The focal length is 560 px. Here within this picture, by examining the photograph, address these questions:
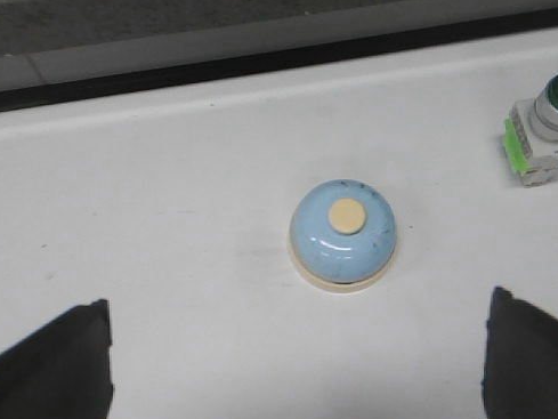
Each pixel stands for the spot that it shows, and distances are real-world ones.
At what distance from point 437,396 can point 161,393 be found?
14.5cm

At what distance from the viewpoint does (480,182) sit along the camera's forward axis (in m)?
0.34

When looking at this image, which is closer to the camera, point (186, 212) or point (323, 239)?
point (323, 239)

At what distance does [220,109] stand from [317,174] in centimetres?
7.8

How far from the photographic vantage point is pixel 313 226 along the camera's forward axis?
0.981ft

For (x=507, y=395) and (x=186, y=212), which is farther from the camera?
(x=186, y=212)

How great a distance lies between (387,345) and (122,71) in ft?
0.78

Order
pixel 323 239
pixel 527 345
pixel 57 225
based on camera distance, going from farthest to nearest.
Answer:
1. pixel 57 225
2. pixel 323 239
3. pixel 527 345

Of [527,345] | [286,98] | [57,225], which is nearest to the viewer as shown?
[527,345]

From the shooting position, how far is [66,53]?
0.34 meters

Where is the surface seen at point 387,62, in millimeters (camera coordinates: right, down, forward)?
(73, -99, 376)

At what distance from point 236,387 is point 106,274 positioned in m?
0.10

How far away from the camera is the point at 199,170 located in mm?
349

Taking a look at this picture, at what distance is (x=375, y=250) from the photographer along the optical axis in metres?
0.29

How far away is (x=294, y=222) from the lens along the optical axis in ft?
1.01

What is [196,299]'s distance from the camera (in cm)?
31.7

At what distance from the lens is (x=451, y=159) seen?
0.35 metres

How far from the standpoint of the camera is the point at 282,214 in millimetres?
336

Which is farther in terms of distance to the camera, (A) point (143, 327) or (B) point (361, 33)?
(B) point (361, 33)

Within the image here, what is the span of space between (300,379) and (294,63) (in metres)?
0.21

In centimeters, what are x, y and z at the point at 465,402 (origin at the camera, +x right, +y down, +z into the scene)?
(9.7, 10.0, 29.1)

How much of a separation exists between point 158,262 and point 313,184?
0.10m

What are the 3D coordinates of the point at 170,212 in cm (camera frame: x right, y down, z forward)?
(-6.5, 0.2, 33.8)
